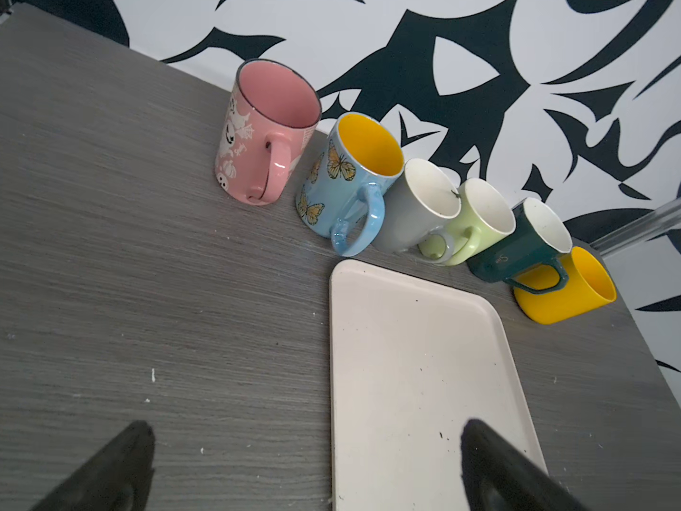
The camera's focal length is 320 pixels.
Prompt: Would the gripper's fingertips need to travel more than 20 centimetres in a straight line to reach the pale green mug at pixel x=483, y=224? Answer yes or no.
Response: yes

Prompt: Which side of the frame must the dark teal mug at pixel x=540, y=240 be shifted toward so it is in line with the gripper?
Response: left

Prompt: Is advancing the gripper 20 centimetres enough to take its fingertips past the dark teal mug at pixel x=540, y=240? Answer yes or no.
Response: no

